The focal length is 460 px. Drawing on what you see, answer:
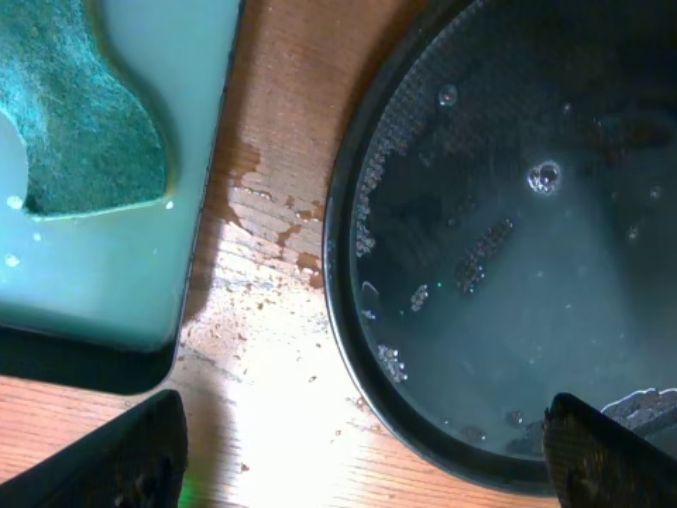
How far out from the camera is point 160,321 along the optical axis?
27.2 cm

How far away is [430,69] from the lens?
0.786 feet

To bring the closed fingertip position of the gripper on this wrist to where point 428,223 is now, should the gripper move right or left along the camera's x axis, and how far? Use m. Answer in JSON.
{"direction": "right", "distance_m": 0.048}

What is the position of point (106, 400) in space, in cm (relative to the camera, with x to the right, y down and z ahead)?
(-14.3, 9.0, 29.0)

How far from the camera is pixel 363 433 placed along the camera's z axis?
1.019 feet

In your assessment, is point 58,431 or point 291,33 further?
point 58,431

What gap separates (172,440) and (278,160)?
7.18 inches

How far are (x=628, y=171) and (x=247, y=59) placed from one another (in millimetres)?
227

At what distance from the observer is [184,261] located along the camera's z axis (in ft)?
0.861

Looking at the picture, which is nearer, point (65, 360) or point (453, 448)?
point (65, 360)

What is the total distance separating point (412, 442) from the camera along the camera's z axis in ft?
0.969

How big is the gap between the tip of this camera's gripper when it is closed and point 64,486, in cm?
5.3

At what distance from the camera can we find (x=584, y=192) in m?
0.265

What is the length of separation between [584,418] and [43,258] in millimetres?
273

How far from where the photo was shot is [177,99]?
9.33 inches

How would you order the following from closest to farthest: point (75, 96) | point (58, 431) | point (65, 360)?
point (75, 96), point (65, 360), point (58, 431)

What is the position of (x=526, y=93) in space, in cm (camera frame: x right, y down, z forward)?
(10.4, -8.8, 24.6)

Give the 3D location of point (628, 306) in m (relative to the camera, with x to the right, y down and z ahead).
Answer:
(0.192, 0.035, 0.291)

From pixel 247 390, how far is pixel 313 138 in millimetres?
161

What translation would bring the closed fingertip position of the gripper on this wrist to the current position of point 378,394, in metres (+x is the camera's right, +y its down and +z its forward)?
(0.021, 0.054, 0.190)

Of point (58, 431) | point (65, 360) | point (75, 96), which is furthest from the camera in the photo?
point (58, 431)

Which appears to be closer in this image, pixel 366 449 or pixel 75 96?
pixel 75 96

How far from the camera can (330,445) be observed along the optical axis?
1.022 feet

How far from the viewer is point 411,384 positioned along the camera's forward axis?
0.296 meters

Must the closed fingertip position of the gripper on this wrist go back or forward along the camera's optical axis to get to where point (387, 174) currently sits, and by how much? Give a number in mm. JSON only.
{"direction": "forward", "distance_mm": 159}

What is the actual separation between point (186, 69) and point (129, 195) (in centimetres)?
6.9

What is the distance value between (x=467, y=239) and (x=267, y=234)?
0.117 metres
